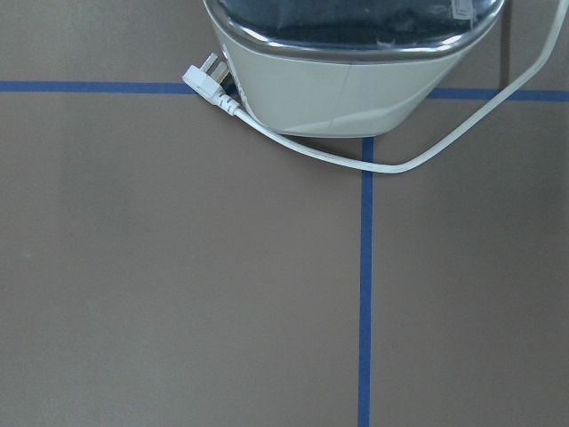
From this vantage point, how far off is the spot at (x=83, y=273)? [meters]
0.374

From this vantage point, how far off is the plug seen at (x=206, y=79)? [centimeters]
35.3

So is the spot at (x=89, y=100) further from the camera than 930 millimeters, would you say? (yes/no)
No.

